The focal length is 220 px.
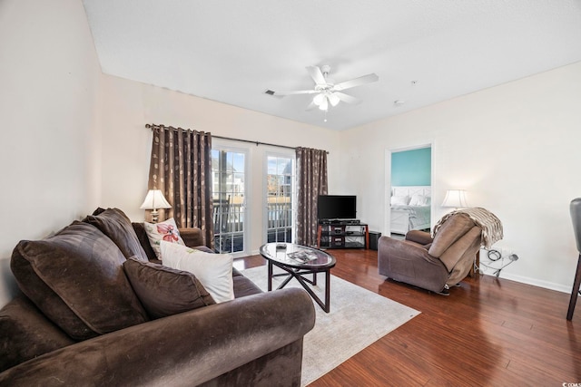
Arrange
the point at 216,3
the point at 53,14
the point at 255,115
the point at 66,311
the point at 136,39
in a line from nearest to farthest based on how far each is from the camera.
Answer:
the point at 66,311 → the point at 53,14 → the point at 216,3 → the point at 136,39 → the point at 255,115

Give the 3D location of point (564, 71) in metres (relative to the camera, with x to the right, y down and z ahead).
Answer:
(3.29, -1.47, 2.68)

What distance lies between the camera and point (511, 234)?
305 cm

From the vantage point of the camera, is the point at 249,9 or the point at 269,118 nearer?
the point at 249,9

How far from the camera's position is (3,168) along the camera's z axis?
2.64 feet

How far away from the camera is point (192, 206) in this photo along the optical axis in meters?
3.46

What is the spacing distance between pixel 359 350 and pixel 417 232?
2.15 metres

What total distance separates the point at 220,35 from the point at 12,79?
1781 mm

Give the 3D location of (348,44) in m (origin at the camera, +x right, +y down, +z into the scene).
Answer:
(0.59, -1.52, 2.28)

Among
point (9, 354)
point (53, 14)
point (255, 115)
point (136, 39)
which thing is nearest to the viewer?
point (9, 354)

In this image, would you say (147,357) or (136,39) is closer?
(147,357)

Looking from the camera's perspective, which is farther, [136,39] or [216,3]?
[136,39]

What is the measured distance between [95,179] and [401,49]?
12.2 ft

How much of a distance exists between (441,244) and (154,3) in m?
3.48

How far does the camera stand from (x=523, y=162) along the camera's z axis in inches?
117

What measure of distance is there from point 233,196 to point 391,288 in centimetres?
285

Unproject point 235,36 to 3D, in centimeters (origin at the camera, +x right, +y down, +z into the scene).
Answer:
(-54, -154, 220)

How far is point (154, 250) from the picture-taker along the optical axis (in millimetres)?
2316

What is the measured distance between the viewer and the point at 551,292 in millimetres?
2650

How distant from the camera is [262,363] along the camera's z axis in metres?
1.05

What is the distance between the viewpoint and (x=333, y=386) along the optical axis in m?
1.37

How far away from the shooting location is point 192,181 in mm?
3461

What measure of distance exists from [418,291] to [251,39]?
3.32 meters
